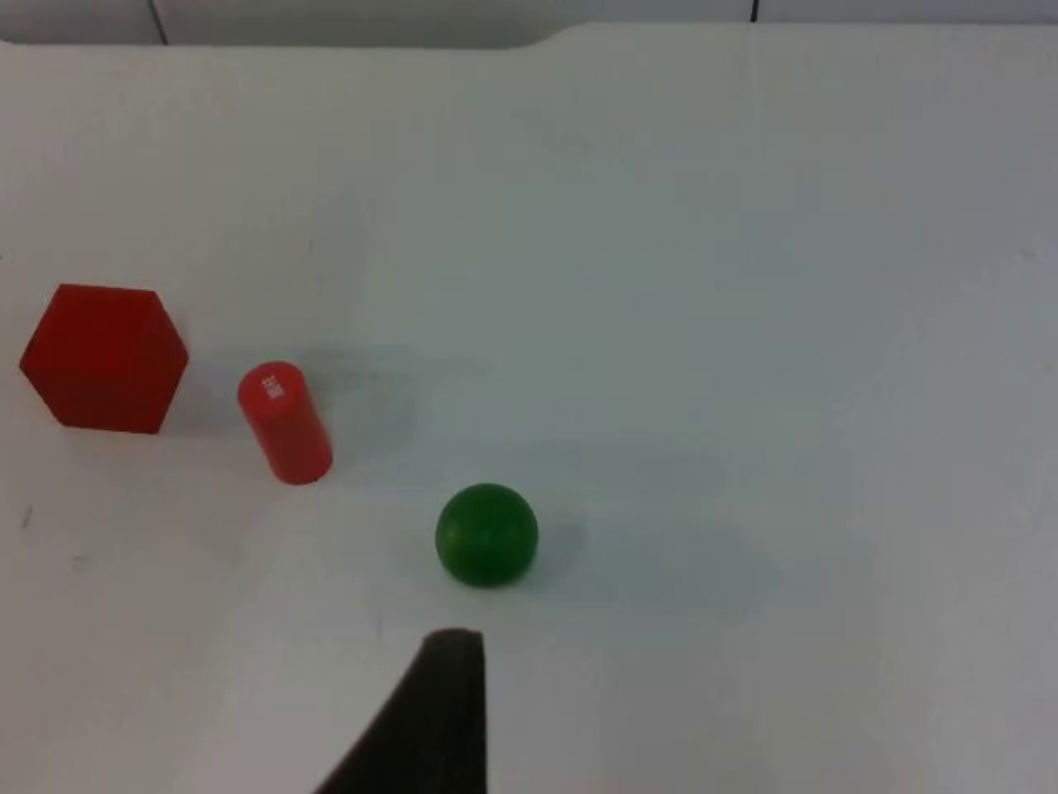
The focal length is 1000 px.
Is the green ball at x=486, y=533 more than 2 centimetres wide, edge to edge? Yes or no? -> yes
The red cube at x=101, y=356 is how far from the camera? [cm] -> around 45.3 centimetres
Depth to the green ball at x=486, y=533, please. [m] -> around 0.410 metres
